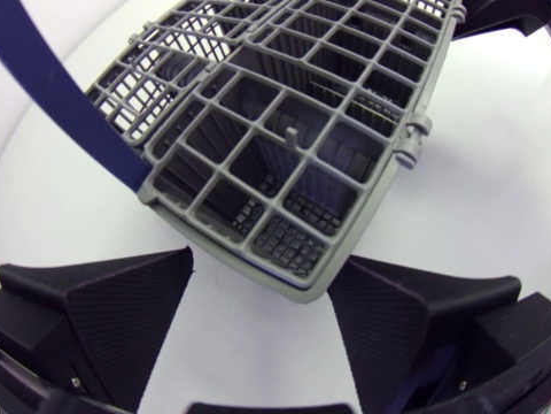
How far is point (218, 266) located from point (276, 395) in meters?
0.11

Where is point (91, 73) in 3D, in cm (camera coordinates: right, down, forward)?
(-30.1, -21.2, 30.3)

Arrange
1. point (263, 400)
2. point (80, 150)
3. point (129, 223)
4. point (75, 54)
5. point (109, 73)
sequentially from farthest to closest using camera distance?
point (75, 54) > point (80, 150) > point (129, 223) > point (263, 400) > point (109, 73)

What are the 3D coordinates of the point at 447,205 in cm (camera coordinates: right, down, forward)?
(13.6, 0.1, 17.4)

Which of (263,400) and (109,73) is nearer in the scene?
(109,73)

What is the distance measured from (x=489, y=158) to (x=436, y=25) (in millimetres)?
148

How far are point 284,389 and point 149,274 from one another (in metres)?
0.15

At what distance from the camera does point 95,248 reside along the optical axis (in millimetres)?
210

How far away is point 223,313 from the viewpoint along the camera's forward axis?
0.18m

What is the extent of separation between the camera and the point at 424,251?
16.9 cm

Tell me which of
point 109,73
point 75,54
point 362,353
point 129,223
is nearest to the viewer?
point 362,353

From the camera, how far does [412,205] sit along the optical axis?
17.9 centimetres

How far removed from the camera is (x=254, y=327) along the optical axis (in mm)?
173

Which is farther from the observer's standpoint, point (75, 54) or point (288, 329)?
point (75, 54)

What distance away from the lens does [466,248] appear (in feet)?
0.53

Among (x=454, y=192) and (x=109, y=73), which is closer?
(x=109, y=73)

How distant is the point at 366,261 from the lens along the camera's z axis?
0.257ft

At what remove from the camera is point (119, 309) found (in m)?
0.06

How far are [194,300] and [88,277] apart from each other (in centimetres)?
14.8

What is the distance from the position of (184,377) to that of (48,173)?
313 mm

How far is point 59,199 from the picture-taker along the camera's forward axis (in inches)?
9.39

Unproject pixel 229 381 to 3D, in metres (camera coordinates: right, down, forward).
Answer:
(-0.034, 0.133, 0.163)
